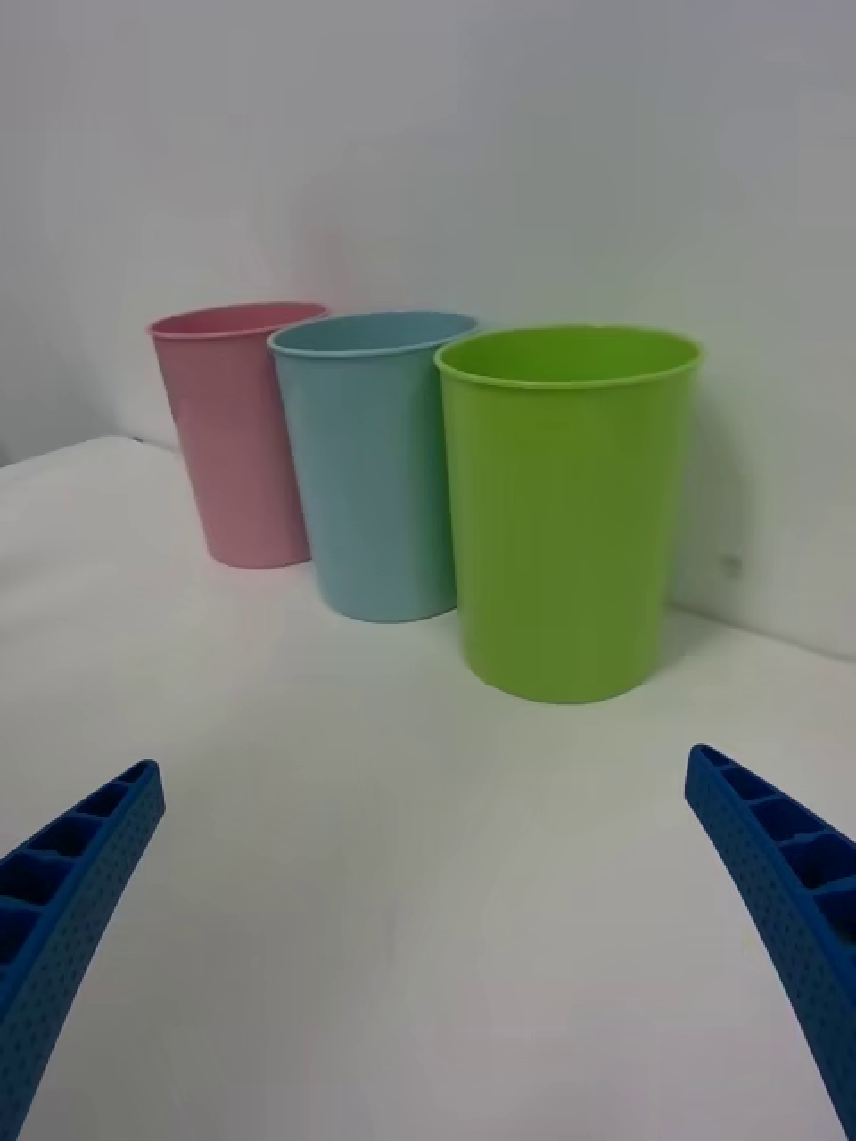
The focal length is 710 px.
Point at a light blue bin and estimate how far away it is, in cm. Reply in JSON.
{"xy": [371, 473], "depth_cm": 51.7}
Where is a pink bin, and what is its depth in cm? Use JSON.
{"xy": [234, 437], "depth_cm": 61.2}
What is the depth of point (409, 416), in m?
0.496
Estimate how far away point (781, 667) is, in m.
0.500
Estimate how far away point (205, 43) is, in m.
0.639
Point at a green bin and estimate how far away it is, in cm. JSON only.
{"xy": [567, 517], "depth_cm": 41.2}
